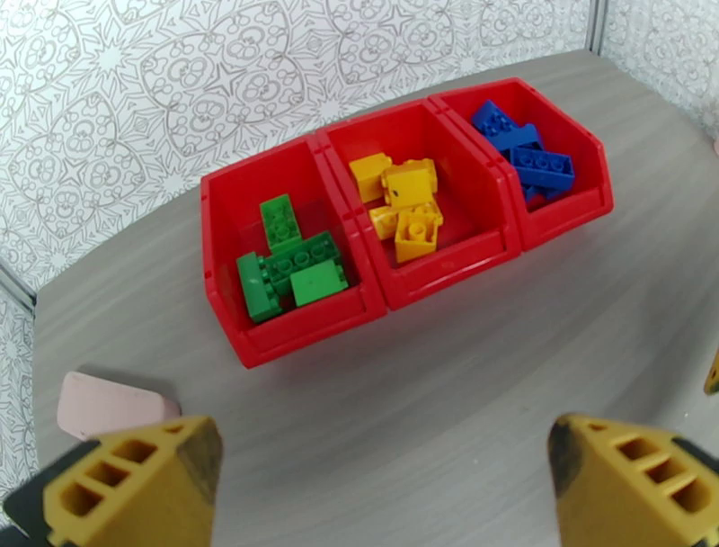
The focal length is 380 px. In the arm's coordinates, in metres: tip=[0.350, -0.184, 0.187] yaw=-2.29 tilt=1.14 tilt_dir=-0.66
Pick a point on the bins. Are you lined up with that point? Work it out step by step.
Bins: at (449, 270)
Going straight down, the gripper lands at: (405, 485)
Error right in the image ≈ 0.041 m
Error up in the image ≈ 0.154 m
Image right, in the arm's axes = (cos(yaw), sin(yaw)) = (cos(-2.29), sin(-2.29)) = (-0.659, -0.752)
Image up, in the arm's axes = (-sin(yaw), cos(yaw)) = (0.752, -0.659)
Move = error right · image right + error up · image up = 0.041 · (-0.659, -0.752) + 0.154 · (0.752, -0.659) = (0.089, -0.132) m
Goal = tip + move = (0.350, -0.184) + (0.089, -0.132) = (0.439, -0.316) m
Length of the move = √(0.089² + (-0.132)²) = 0.159 m
Lined up (within 0.02 m)? 0.159 ≥ 0.02, so no
